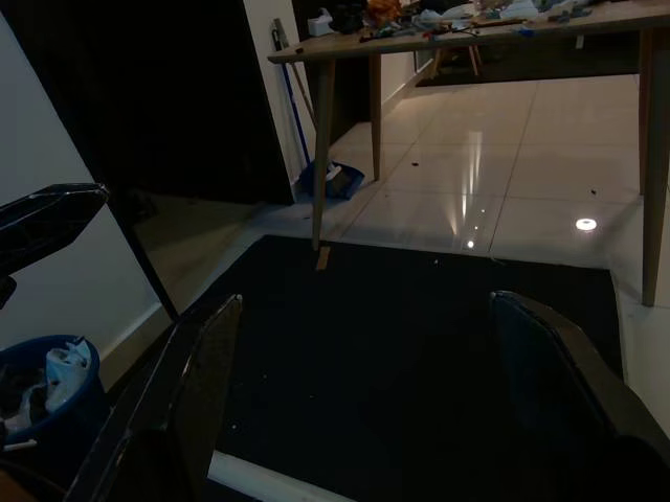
**Question:** What's the distance to pixel column 618, row 359 from the camera position? A rough figure will do. Use a full sentence.
**Answer:** The z-distance from the camera to pixel column 618, row 359 is 965 mm.

**Question:** Which sits closer to the camera, pixel column 75, row 391 or pixel column 286, row 45, in this frame? Use a full sentence.
**Answer:** Between pixel column 75, row 391 and pixel column 286, row 45, the one closer to the camera is pixel column 75, row 391.

**Question:** Pixel column 60, row 115 is how far from the camera? A rough figure will do. Use a full sentence.
**Answer:** From the lens, pixel column 60, row 115 is about 1028 mm away.

